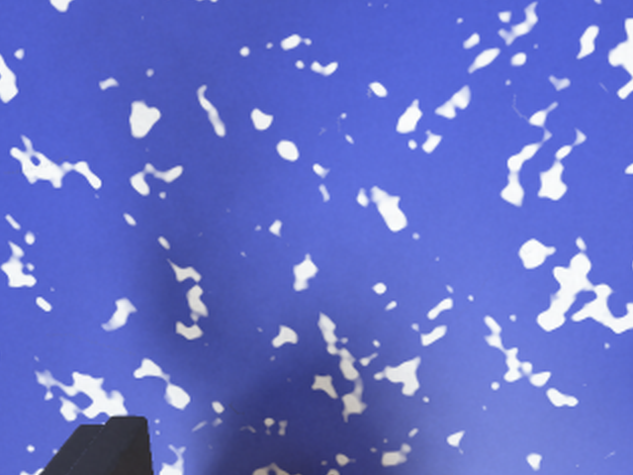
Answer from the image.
The distance between the lens and the spot at (x=328, y=184) is 14.4 cm.
From the viewpoint of this photo, the spot at (x=71, y=79) is 14.7 cm away.
In this photo, of the spot at (x=215, y=13) and the spot at (x=3, y=326), the more distant one is the spot at (x=3, y=326).
Looking at the spot at (x=257, y=467) and the spot at (x=209, y=81), the camera sits closer to the spot at (x=209, y=81).
